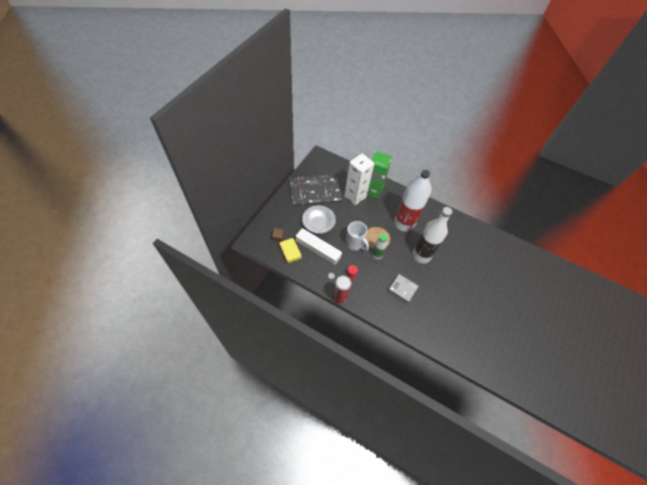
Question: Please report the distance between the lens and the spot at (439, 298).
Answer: The camera is 4.5 ft from the spot at (439, 298).

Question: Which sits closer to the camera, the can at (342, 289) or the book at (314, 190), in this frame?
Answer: The can.

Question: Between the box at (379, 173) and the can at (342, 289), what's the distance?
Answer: That's roughly 1.7 ft.

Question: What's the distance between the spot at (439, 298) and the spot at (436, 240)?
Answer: Approximately 0.8 ft.

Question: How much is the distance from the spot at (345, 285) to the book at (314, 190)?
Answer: I'd say 1.7 ft.

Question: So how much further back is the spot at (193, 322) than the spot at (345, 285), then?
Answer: The spot at (193, 322) is farther by 3.3 ft.

